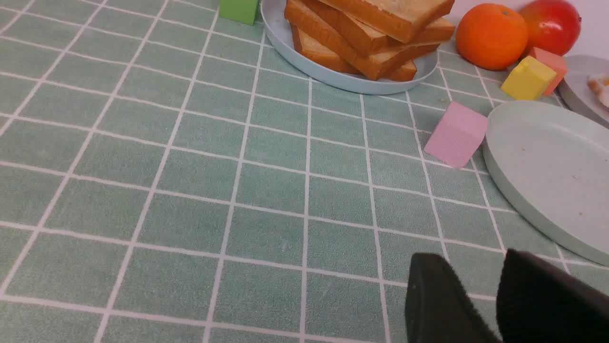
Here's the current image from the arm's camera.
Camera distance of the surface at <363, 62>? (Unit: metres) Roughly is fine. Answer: Depth: 0.38 metres.
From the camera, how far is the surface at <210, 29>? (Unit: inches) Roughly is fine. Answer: Depth: 16 inches.
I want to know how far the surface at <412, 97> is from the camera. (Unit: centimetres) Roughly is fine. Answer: Maybe 42 centimetres.
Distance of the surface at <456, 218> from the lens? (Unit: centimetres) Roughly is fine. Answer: About 31 centimetres from the camera.
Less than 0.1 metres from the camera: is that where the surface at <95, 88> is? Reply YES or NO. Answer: NO
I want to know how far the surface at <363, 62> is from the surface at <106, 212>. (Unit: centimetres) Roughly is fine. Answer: It comes to 25 centimetres.
